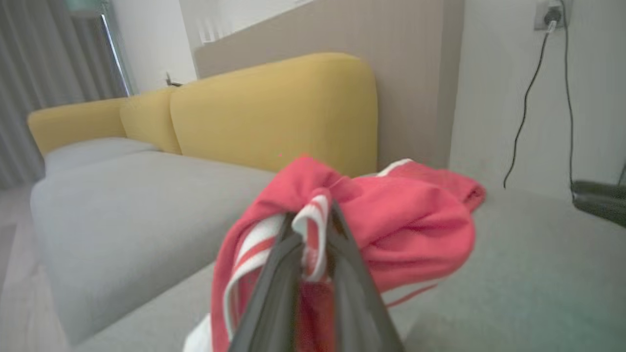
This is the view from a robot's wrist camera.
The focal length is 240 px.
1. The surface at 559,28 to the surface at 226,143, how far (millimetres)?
They're about 1170 millimetres apart.
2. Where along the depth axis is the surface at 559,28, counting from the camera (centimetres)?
Roughly 64.1 centimetres from the viewpoint.
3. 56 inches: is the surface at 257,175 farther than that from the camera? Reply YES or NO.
NO
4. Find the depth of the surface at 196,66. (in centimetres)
It's roughly 156.7 centimetres from the lens.
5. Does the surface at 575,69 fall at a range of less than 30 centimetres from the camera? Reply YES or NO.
NO
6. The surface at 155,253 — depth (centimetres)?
It's roughly 42.7 centimetres from the lens.
